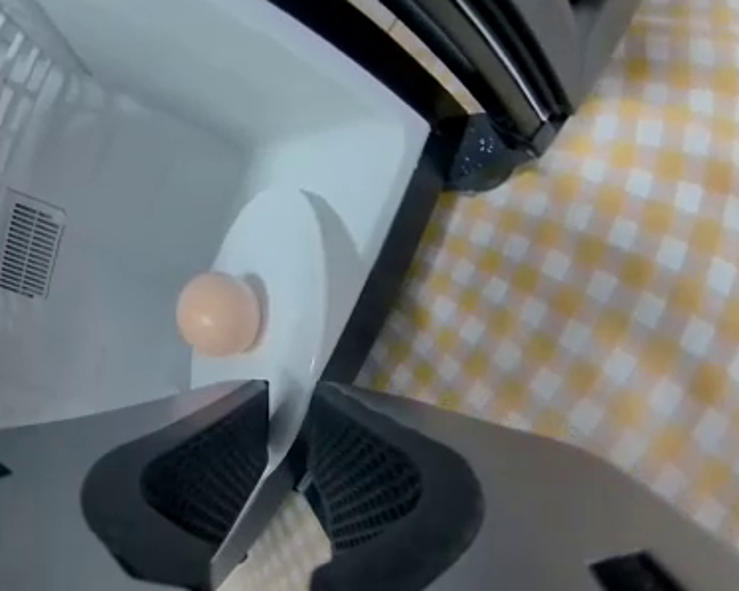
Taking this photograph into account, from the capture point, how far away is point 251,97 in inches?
4.69

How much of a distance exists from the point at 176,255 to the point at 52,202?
129mm

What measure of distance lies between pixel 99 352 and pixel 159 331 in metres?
0.071

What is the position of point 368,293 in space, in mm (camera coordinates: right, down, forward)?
(0, -1, 130)

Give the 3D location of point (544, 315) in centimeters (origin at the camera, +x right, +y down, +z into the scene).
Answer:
(7.1, 0.9, 12.1)

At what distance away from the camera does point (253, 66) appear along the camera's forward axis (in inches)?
3.46

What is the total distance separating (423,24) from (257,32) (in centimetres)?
5.2

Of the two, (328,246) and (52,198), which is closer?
(328,246)

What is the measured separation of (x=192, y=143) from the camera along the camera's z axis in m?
0.211

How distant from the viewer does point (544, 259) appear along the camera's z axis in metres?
0.124

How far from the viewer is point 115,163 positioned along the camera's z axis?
180 millimetres

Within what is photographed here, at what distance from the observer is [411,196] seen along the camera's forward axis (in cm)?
12.3

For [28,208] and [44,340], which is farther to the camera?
[44,340]

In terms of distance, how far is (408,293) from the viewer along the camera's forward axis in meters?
0.172

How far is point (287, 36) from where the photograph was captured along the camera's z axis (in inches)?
2.79

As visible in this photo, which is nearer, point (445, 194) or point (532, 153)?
point (532, 153)

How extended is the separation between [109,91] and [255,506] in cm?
32.5
